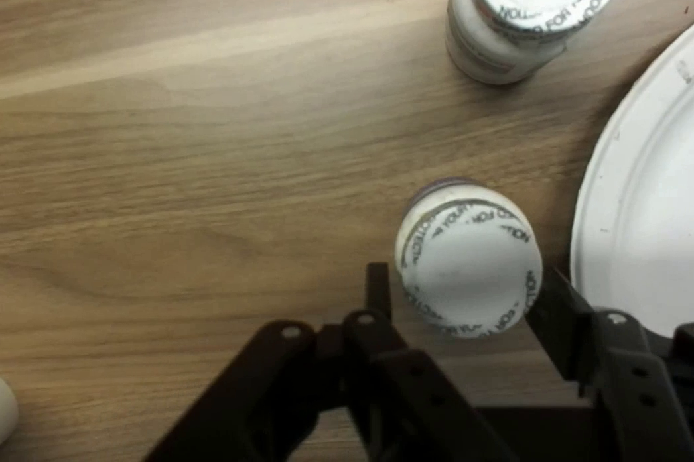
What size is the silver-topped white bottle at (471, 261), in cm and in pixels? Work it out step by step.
Actual span ≈ 4.6 cm
Endpoints: (399, 230), (538, 291)
Apparent span = √((538 − 399)² + (291 − 230)²) = 152 px
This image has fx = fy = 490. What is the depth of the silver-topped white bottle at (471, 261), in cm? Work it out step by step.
Depth = focal length × actual span / apparent span = 490 × 4.6 / 152 = 14.8 cm
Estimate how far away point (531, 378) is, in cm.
22.6
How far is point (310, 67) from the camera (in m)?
0.214
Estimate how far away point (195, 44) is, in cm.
21.8
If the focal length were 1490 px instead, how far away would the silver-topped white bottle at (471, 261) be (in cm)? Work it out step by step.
Depth = focal length × actual span / apparent span = 1490 × 4.6 / 152 = 45.1 cm
